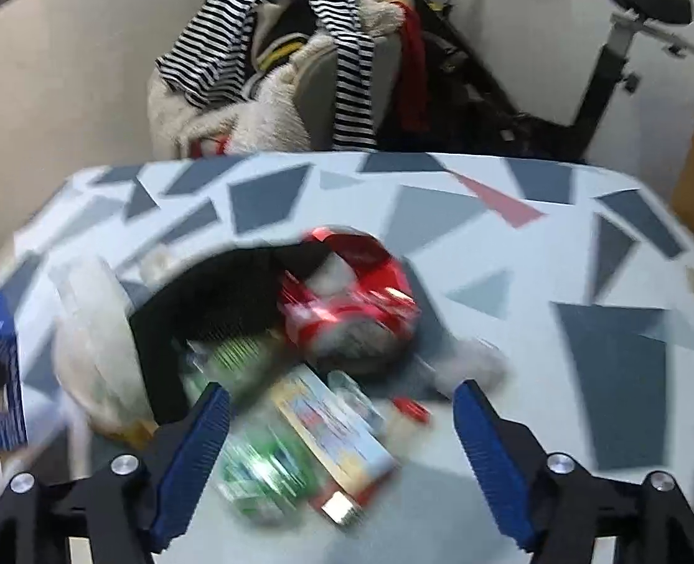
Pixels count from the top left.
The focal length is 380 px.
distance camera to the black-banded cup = No black-banded cup visible
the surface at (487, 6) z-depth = 93.8 cm
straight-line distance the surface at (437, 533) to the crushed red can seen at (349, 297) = 13.8 cm
